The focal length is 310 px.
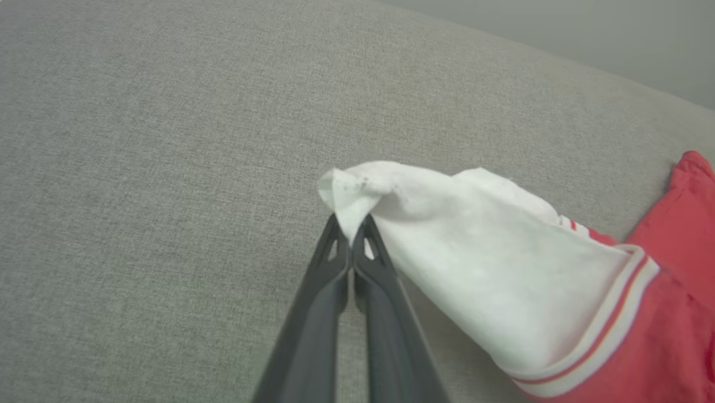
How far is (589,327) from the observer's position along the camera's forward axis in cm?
12.2

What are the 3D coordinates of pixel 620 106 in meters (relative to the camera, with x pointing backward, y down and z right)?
(-0.350, -0.105, 0.291)

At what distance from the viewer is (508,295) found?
0.385 feet

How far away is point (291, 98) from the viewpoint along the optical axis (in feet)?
0.737

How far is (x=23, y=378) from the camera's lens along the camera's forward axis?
0.384 feet

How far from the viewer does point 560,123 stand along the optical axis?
0.948 ft

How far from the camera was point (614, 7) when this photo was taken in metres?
0.523

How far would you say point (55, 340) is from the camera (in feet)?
0.411

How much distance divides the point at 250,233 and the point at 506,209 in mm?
125

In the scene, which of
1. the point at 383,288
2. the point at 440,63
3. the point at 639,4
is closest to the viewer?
the point at 383,288

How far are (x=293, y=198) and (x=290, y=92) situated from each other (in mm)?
92

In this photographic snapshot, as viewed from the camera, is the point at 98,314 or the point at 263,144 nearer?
the point at 98,314

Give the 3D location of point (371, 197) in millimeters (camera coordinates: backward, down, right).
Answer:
(-92, -1, 4)

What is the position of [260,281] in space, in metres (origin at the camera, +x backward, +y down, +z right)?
(-0.158, 0.041, -0.050)

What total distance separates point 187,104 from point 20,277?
13.1 centimetres

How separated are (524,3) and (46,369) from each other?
722 mm

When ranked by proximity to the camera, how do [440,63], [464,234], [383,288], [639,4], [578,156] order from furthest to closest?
[639,4], [440,63], [578,156], [464,234], [383,288]

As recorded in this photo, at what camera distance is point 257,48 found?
0.248m

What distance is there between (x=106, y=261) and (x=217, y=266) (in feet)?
0.174

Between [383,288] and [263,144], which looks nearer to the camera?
[383,288]

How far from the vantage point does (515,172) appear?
0.780 feet

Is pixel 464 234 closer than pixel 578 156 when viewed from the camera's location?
Yes

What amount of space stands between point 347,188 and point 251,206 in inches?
4.15
